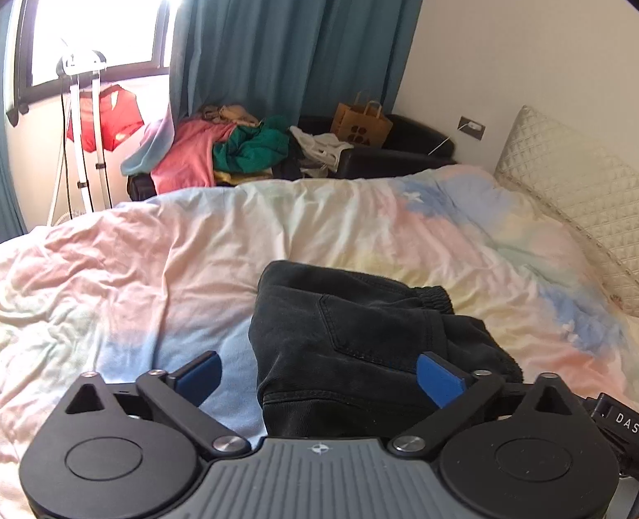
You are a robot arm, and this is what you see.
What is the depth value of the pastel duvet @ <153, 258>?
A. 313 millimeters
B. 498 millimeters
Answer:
B
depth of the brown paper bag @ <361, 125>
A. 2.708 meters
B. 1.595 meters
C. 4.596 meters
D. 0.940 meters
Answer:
B
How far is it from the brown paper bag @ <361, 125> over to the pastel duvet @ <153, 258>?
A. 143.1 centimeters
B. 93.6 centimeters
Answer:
A
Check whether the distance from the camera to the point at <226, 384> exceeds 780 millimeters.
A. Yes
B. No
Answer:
B
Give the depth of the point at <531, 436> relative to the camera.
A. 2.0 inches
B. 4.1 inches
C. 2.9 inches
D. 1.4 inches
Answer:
A
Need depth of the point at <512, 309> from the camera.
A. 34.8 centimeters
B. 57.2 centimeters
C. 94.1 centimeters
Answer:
B
